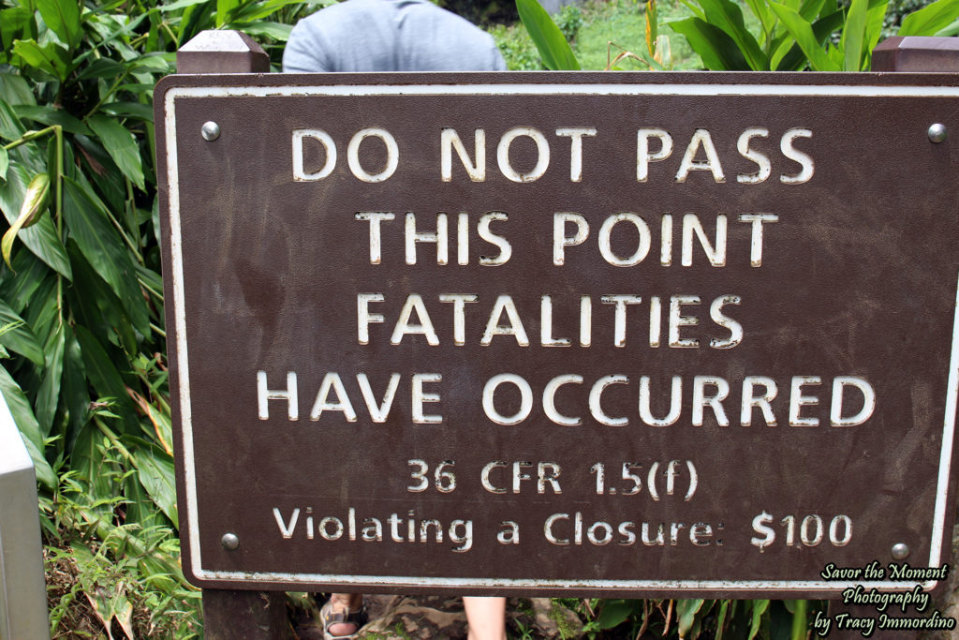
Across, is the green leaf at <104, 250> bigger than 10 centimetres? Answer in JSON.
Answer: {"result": false}
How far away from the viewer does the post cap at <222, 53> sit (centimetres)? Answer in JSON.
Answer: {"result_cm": 114.7}
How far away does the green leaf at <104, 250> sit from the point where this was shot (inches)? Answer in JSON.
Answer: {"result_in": 76.6}
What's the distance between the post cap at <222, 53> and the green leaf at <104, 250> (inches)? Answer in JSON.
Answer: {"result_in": 34.6}
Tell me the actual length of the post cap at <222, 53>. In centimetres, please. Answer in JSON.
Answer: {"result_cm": 8.3}
